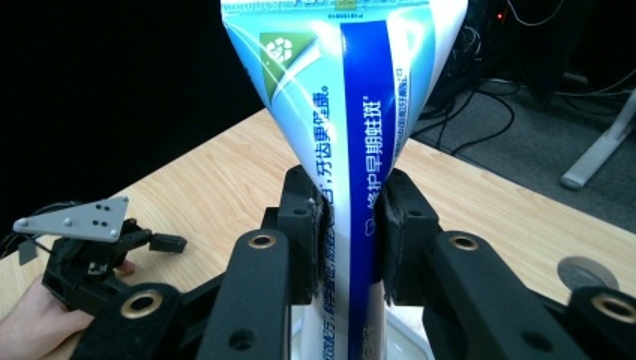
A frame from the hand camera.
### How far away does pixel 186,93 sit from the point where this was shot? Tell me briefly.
It's about 85.1 cm away.

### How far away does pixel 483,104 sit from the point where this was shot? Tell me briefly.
It's about 160.3 cm away.

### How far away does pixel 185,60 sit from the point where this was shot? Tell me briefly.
It's about 80.5 cm away.

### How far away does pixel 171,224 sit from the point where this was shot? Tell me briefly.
It's about 45.0 cm away.

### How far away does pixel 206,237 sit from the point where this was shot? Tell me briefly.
It's about 42.6 cm away.

